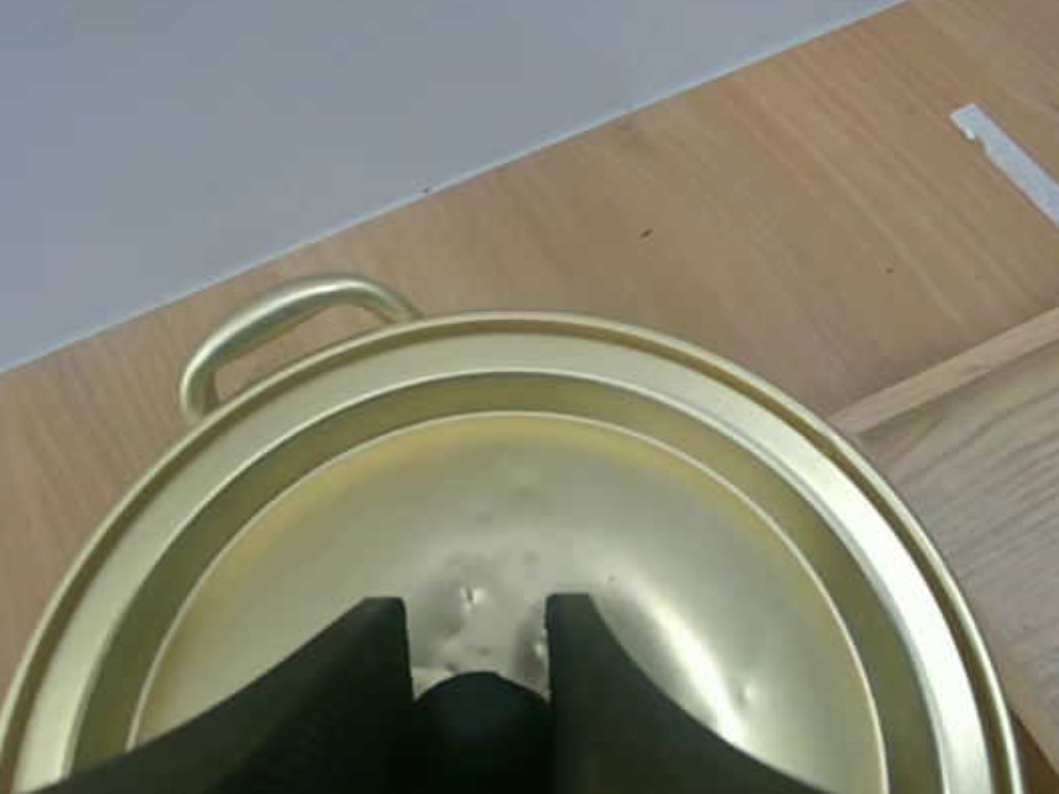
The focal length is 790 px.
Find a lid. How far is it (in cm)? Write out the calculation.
Position in the image: (469, 467)
Opposite edges: (101, 529), (985, 662)
Size in pixels = sqrt((985 - 101)^2 + (662 - 529)^2) = 894 px
Actual size: about 16.6 cm
Depth = focal length * actual size / size in pixels = 790 * 16.6 / 894 = 14.7 cm
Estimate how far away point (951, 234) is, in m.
0.263
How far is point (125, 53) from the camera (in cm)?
19.6
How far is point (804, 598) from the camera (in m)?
0.145
